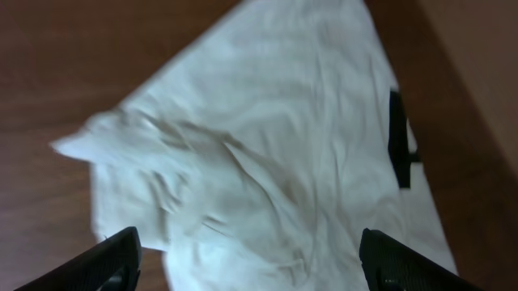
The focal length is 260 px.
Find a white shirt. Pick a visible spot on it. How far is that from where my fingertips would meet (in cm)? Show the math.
Where the fingertips would meet: pixel (256, 241), depth ≈ 9.5 cm
White shirt: pixel (267, 145), depth ≈ 19.5 cm
Forward = object depth - fingertip depth = 19.5 - 9.5 = 10.0 cm
Right of the fingertips ≈ 0.8 cm
Down from the fingertips ≈ -3.4 cm
Distance = √(forward² + right² + down²) = √(10.0² + 0.8² + (-3.4)²) = 10.6 cm
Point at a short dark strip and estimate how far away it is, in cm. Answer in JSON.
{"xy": [396, 141], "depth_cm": 22.9}
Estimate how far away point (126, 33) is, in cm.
20.2
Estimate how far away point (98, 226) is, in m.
0.163
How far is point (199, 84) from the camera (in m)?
0.196
